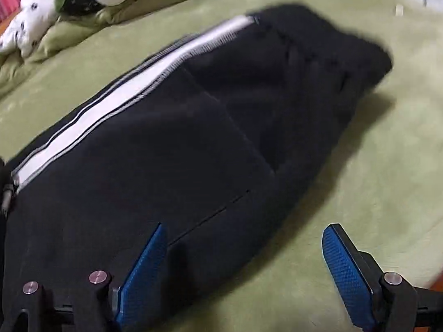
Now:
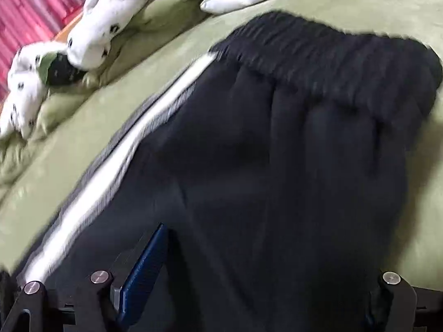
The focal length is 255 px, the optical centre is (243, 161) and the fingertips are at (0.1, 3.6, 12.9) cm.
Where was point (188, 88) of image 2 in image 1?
[231, 35]
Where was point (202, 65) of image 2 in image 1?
[240, 23]
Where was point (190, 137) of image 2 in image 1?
[226, 64]
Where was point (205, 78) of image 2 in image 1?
[246, 32]
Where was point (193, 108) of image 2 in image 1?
[234, 48]
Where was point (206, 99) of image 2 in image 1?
[245, 44]
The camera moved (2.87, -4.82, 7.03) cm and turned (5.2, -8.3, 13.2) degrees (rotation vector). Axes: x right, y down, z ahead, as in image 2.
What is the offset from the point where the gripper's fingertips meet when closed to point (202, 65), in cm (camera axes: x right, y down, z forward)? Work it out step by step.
Same point in image 1: (240, 23)
Lens distortion: large, but it has little effect on this depth
Corrected for the turn = (240, 23) rotated by (-5.2, 8.3, -13.2) degrees = (248, 51)
Shift in x = 248 - 202 = 46 px
Pixels from centre = 248 - 243 = 5 px
Depth = (focal length × move right - pixels from centre × move ahead) / shift = (255 × 2.87 - 5 × 7.03) / 46 = (731.85 - 35.15) / 46 = 696.7 / 46 = 15.1 cm
Right of the camera ≈ -2.6 cm
Down from the camera ≈ -6.0 cm
From the fingertips = (right, down, depth) - fingertips = (-2.6, -6.0, 15.1) - (0.1, 3.6, 12.9) = (-2.7, -9.6, 2.2) cm
Between the fingers? no
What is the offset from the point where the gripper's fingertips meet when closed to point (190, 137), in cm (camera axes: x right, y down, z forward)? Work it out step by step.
Same point in image 1: (226, 64)
Lens distortion: small
Corrected for the turn = (226, 64) rotated by (-5.2, 8.3, -13.2) degrees = (244, 92)
Shift in x = 244 - 190 = 54 px
Pixels from centre = 244 - 243 = 1 px
Depth = (focal length × move right - pixels from centre × move ahead) / shift = (255 × 2.87 - 1 × 7.03) / 54 = (731.85 - 7.03) / 54 = 724.82 / 54 = 13.4 cm
Right of the camera = (x - centre x) × depth / focal length = (190 - 243) × 13.4 / 255 = -2.8 cm
Down from the camera = (y - centre y) × depth / focal length = (137 - 161) × 13.4 / 255 = -1.3 cm
From the fingertips = (right, down, depth) - fingertips = (-2.8, -1.3, 13.4) - (0.1, 3.6, 12.9) = (-2.9, -4.9, 0.5) cm
Between the fingers? no
